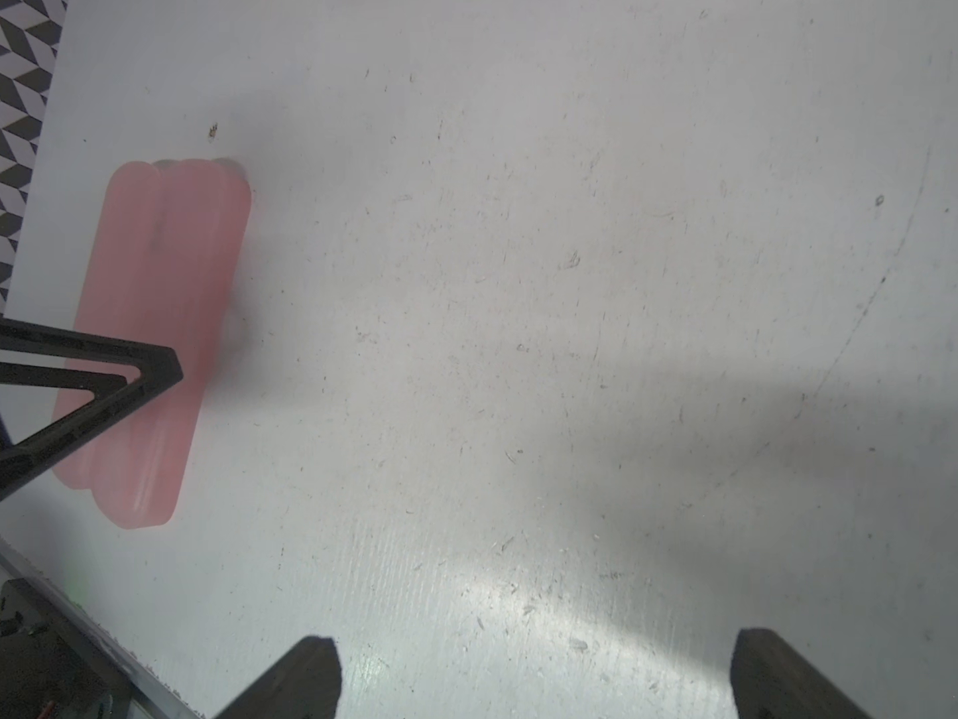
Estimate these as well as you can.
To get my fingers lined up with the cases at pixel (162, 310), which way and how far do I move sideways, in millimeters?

206 mm to the left

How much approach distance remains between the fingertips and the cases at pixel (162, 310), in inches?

7.8 in

